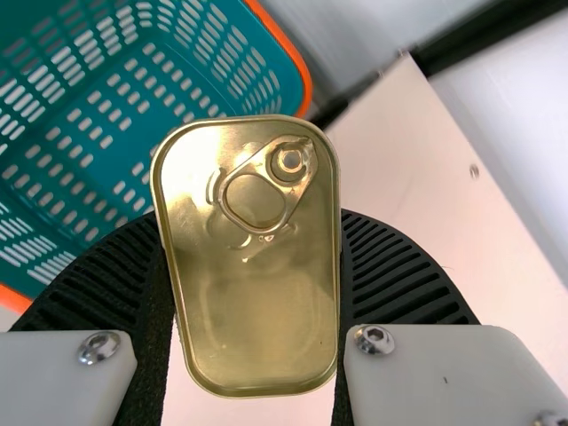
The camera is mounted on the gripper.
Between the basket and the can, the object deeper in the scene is the basket.
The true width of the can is 2 inches.
